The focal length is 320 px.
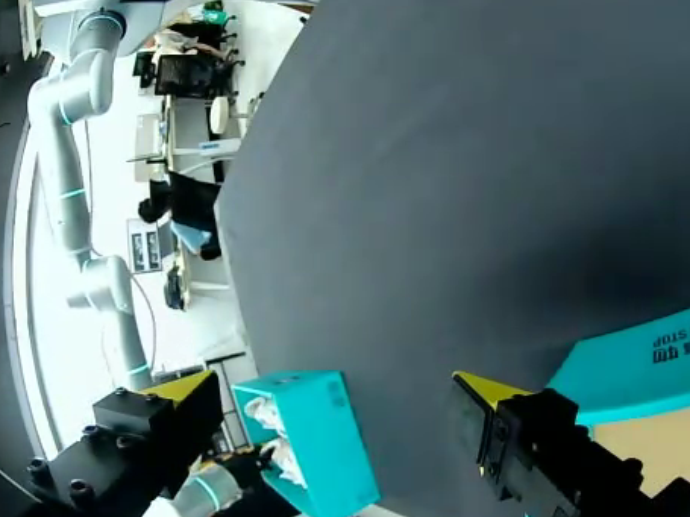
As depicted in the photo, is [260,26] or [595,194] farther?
[260,26]

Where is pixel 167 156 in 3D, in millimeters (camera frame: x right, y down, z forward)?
(-1886, -1086, 2925)

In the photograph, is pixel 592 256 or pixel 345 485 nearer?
pixel 592 256

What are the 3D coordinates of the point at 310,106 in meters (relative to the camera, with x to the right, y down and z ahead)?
(-0.063, -0.282, 0.547)

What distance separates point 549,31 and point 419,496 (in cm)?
66.9

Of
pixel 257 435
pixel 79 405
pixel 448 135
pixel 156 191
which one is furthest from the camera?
pixel 79 405

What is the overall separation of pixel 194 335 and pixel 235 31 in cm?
367.1

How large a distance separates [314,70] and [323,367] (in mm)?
581

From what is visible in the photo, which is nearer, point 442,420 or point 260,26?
point 442,420

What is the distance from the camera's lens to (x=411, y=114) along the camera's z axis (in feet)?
1.193

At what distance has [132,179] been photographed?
299.4 cm

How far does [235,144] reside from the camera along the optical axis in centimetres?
306.2

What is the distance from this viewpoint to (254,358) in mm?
1038

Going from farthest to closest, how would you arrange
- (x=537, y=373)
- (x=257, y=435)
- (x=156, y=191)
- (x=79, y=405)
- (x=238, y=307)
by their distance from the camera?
(x=79, y=405), (x=156, y=191), (x=238, y=307), (x=257, y=435), (x=537, y=373)

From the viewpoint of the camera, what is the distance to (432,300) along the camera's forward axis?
38.1 centimetres

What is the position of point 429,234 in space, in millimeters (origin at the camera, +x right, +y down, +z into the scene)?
(101, -29, 373)

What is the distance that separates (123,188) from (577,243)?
3.859 meters

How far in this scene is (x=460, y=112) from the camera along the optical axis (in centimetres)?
30.8

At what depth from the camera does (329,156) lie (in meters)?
0.518

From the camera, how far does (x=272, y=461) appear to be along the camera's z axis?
0.690 m

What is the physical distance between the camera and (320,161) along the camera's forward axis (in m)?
0.543

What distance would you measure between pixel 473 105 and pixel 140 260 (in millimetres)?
3324

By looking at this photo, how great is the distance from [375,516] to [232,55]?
4919mm
